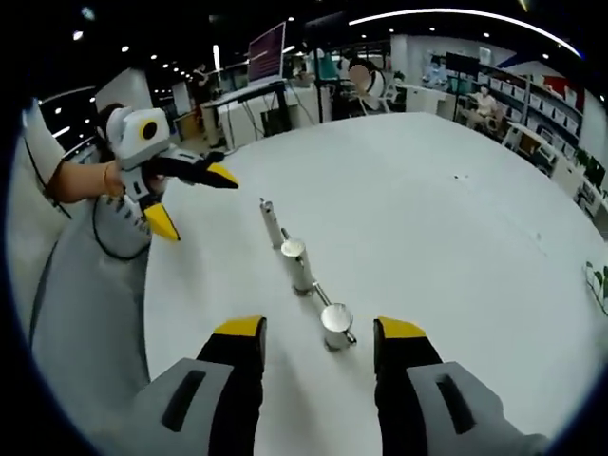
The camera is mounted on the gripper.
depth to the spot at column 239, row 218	29.8 cm.
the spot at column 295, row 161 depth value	41.7 cm.
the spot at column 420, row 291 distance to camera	18.2 cm.
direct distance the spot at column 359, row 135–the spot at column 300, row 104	164.5 cm.
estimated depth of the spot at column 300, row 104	176.8 cm.
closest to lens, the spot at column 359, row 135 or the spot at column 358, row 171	The spot at column 358, row 171.
